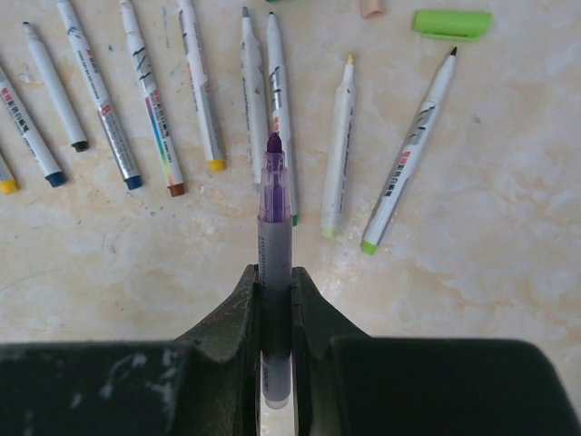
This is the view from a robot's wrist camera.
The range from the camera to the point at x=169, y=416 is 30 mm.
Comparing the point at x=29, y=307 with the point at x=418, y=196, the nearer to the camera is the point at x=418, y=196.
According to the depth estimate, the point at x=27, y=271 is 259 mm from the camera.
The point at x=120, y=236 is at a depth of 249 mm.
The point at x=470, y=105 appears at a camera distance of 217 mm.
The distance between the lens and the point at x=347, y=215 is 234 mm.
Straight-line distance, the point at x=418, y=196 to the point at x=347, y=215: 47 mm.
